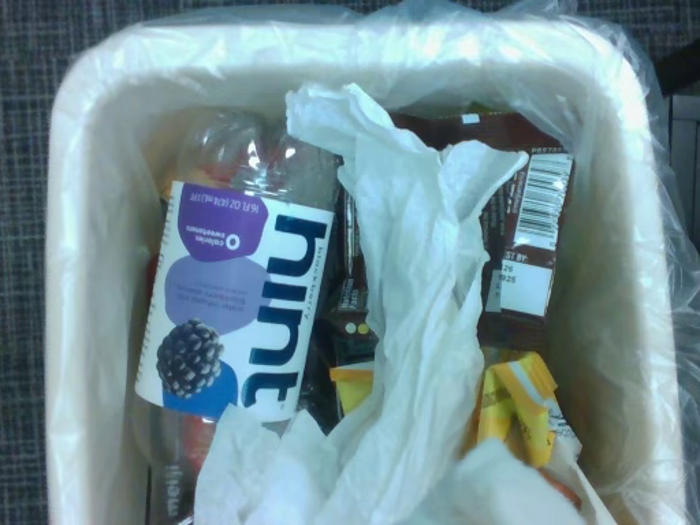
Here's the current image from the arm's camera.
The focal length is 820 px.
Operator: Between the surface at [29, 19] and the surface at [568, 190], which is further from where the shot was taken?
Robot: the surface at [29, 19]
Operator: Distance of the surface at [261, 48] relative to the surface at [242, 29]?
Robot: 1.1 centimeters
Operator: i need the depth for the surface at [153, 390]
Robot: 35.3 centimeters
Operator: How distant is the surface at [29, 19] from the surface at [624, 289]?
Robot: 65.0 centimeters
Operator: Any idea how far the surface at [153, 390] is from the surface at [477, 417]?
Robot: 13.8 centimeters
